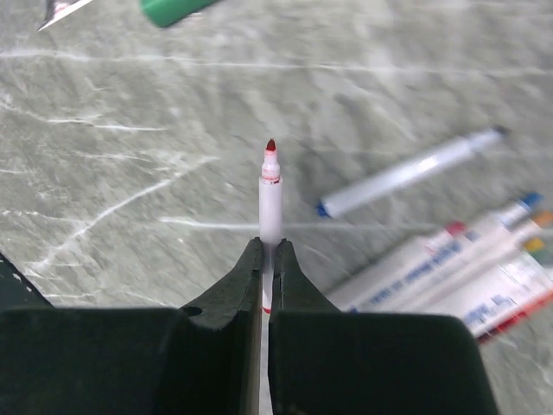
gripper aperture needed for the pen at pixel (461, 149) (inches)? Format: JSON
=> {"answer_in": 0.4}
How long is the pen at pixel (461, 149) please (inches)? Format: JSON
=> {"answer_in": 3.6}
